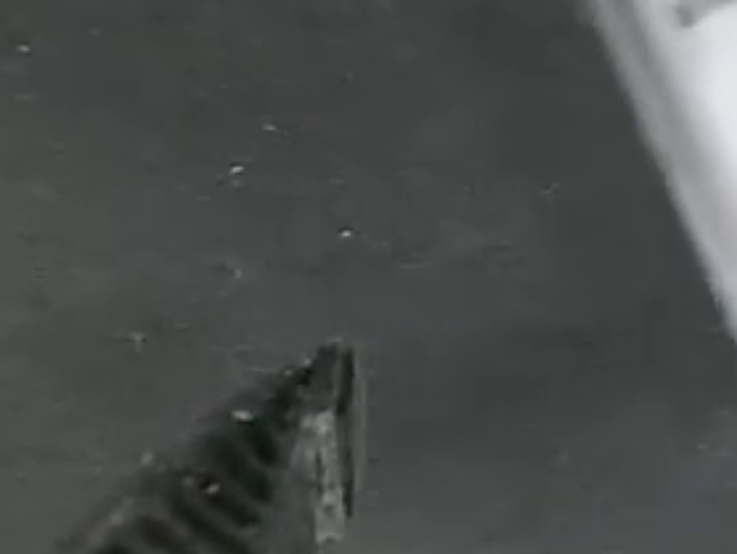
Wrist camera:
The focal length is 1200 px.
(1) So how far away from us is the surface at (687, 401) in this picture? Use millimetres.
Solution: 196
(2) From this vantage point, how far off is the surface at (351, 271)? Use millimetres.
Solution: 173
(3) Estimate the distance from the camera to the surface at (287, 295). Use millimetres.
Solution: 175
